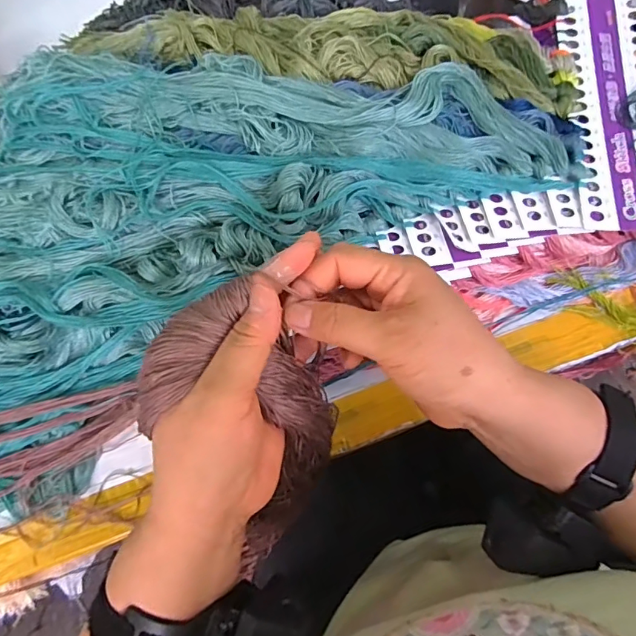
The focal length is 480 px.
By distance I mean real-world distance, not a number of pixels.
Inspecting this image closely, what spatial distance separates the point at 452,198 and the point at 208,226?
0.660ft

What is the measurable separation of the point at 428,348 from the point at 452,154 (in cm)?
21.8

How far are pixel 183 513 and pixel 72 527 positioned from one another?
0.220 m

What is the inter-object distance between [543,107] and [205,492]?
39.3 cm

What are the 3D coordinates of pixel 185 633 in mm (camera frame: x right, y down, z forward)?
(-62, 151, 249)

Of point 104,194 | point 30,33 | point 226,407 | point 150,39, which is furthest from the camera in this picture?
point 30,33

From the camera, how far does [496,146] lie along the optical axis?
0.382 metres

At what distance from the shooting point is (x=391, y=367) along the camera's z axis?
0.247 meters

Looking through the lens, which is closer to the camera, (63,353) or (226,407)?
(226,407)

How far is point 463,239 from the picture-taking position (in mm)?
377

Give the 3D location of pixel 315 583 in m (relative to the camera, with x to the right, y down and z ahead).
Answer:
(0.001, 0.255, 0.489)

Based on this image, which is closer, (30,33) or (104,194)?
(104,194)

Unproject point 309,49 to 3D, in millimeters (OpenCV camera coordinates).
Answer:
(-6, -236, 412)

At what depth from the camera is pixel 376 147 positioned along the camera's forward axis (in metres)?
0.387

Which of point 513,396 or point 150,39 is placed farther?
point 150,39

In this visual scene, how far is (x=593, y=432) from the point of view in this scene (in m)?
0.249

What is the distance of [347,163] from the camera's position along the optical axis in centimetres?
38.1

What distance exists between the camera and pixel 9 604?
0.646m

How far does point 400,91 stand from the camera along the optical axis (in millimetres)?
387

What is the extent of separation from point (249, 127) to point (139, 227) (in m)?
0.120

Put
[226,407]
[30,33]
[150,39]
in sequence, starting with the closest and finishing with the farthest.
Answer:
[226,407], [150,39], [30,33]

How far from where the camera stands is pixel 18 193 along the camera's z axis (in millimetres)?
376

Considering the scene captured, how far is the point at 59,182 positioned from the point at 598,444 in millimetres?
407
